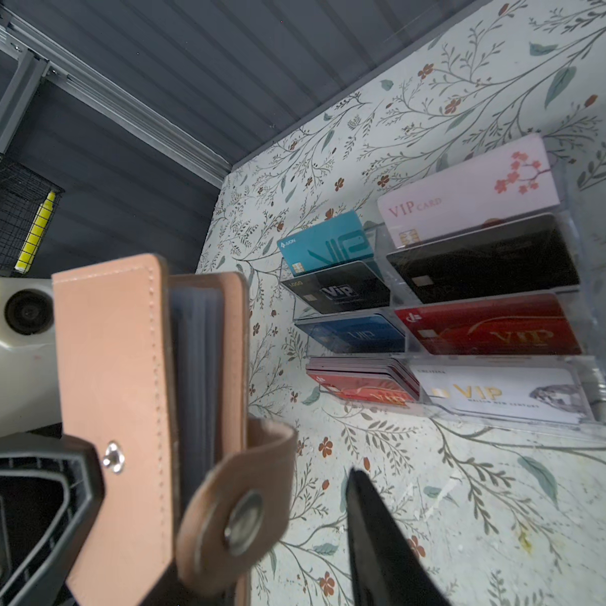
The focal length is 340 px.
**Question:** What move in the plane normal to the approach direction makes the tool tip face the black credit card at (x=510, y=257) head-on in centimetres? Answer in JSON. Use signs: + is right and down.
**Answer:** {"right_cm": 11.2, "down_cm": -2.6}

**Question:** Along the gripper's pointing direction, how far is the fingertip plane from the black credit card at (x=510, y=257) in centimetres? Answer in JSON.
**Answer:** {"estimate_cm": 10.0}

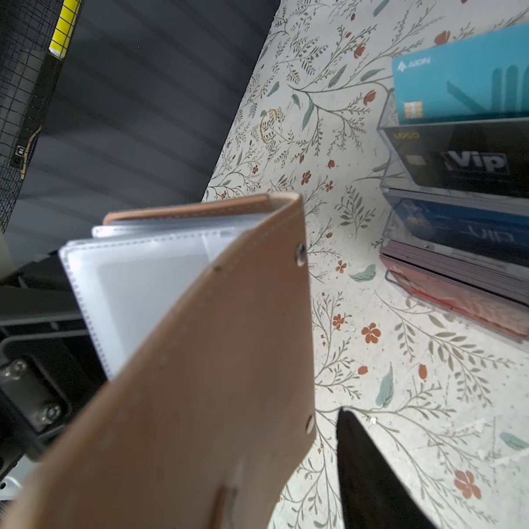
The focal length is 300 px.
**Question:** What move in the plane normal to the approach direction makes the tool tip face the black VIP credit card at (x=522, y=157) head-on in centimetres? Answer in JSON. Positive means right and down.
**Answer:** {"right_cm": 11.2, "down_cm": -6.6}

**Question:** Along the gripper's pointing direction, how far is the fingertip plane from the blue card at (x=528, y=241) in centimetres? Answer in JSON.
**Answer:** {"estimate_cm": 6.6}

